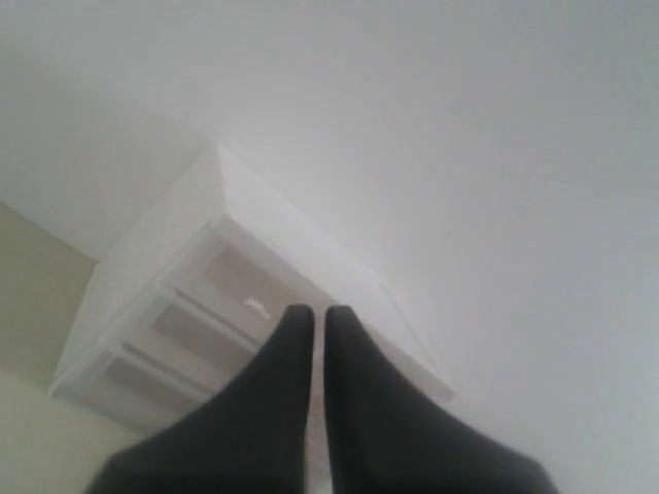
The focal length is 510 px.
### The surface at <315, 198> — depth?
0.703 m

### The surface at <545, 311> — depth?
0.863 m

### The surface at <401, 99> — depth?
0.661 m

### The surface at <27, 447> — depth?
0.414 m

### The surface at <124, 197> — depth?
0.655 m

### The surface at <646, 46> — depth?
0.690 m

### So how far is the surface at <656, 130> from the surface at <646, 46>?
0.126 m

